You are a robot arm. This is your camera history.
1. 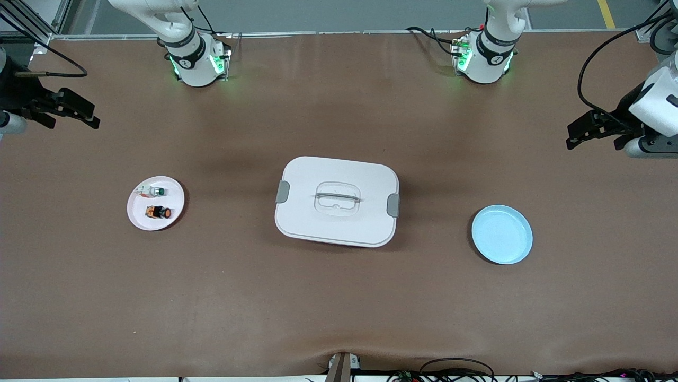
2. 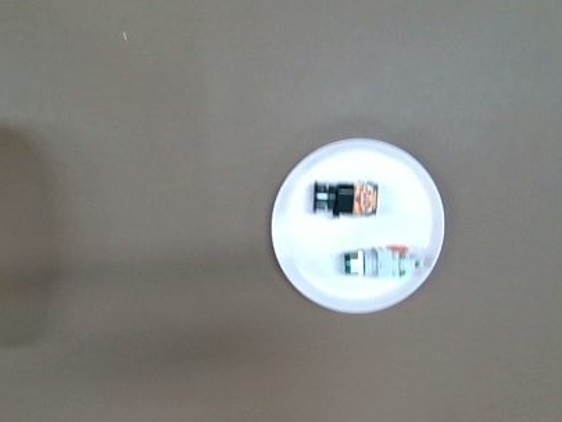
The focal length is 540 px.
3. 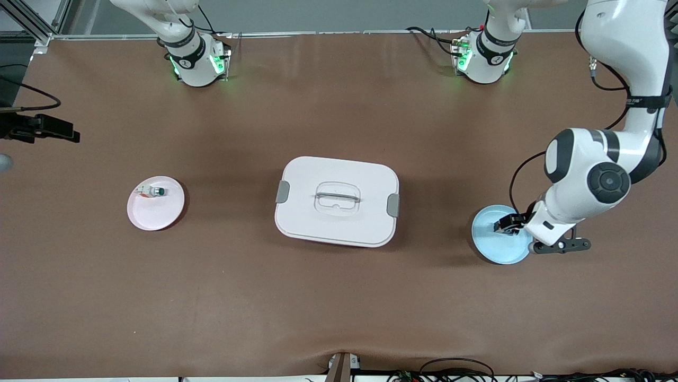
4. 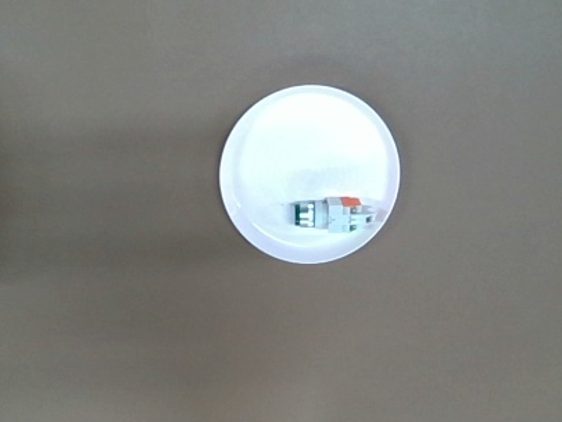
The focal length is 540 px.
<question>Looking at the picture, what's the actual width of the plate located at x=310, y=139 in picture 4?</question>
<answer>about 19 cm</answer>
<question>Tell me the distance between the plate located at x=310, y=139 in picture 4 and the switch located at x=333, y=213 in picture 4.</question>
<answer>about 8 cm</answer>
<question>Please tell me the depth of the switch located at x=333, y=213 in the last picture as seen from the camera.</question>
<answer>about 54 cm</answer>
